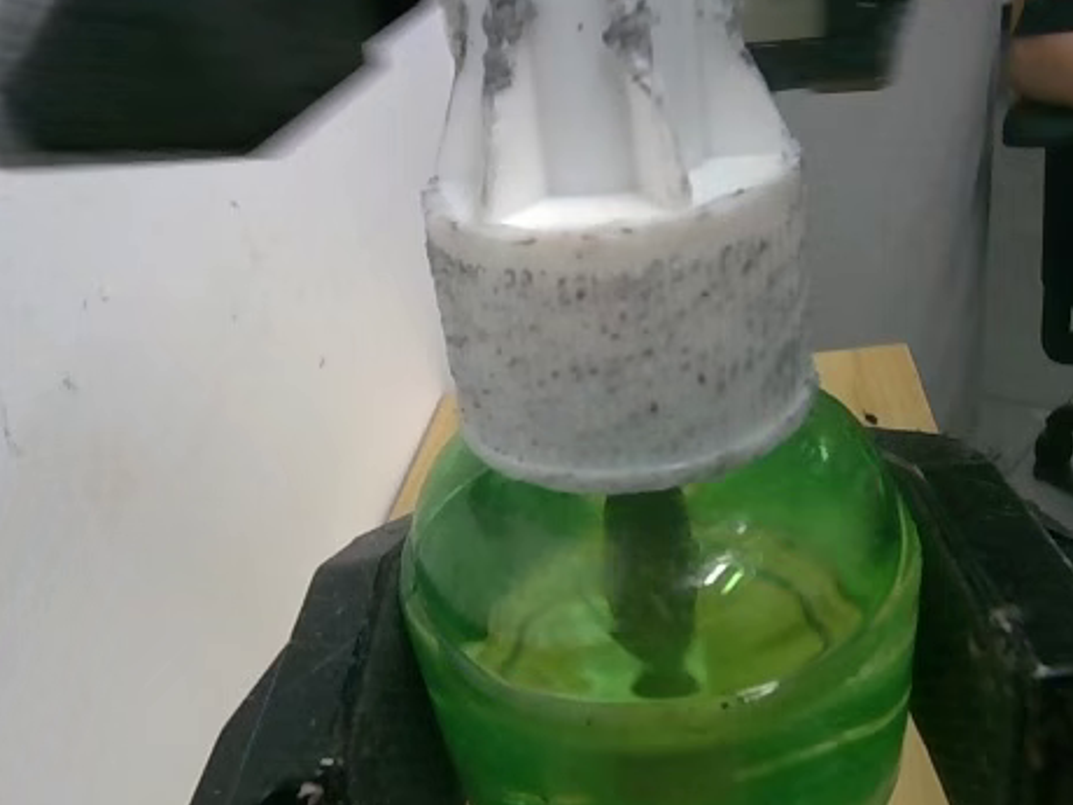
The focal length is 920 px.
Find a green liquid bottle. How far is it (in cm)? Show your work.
Position in the image: (682, 598)
Endpoints: (433, 694), (912, 633)
Size in the image = √((912 − 433)² + (694 − 633)²) = 483 px
Actual size ≈ 3.7 cm
Depth = focal length × actual size ÷ size in the image = 920 × 3.7 ÷ 483 = 7.0 cm
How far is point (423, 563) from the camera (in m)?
0.073
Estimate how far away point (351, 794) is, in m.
0.061
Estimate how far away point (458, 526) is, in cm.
7.1
